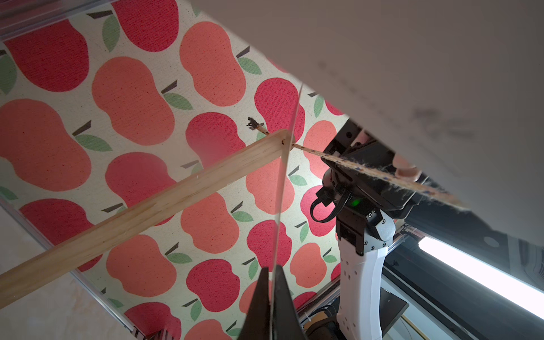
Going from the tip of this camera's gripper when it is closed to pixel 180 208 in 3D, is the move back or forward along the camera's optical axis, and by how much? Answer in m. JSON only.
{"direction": "forward", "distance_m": 0.125}

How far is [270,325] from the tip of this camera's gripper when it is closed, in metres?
0.027

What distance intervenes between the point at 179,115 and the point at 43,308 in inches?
16.03

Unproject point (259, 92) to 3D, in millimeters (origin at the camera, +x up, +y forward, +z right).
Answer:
(192, 522, -26)

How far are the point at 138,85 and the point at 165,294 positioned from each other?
1.715 feet

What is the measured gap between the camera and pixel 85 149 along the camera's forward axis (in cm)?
42.3

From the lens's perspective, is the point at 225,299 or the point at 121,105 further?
the point at 225,299

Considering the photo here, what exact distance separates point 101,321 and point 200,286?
0.743 feet

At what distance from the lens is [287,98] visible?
0.550m

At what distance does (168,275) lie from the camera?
53.0cm

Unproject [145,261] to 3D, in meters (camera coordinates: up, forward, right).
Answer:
(-0.235, 0.504, -0.327)

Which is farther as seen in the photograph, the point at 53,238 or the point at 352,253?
the point at 53,238

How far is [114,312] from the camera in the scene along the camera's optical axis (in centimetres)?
45.5

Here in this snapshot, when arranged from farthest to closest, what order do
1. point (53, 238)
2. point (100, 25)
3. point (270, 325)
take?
point (53, 238) > point (100, 25) > point (270, 325)

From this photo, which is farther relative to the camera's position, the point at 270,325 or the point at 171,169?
the point at 171,169

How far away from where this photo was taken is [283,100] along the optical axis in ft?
1.796

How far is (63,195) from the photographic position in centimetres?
42.4

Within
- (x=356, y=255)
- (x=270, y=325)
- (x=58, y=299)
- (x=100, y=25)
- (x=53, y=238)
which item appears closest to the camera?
(x=270, y=325)

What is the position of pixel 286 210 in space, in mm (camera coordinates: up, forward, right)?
(-131, 614, 57)

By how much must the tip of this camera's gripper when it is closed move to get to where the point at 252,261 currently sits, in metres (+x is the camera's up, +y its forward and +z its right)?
(-0.233, 0.514, -0.052)

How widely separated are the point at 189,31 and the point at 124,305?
678 millimetres

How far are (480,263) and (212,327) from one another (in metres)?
0.870

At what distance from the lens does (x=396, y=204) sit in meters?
0.176

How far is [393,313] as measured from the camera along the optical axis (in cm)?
62.5

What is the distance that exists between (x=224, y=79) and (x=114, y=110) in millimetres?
259

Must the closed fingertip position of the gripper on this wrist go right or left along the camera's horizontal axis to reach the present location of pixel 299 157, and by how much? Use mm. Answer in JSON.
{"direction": "right", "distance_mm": 97}

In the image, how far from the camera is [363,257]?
27.8cm
